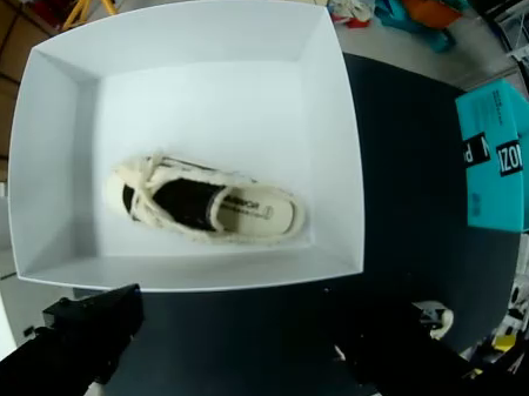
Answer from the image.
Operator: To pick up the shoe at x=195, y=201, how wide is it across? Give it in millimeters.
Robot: 80 millimeters
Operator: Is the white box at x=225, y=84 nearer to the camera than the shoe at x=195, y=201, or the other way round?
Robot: The nearer one is the shoe.
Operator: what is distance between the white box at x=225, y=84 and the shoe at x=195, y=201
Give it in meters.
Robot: Straight line: 0.189 meters.
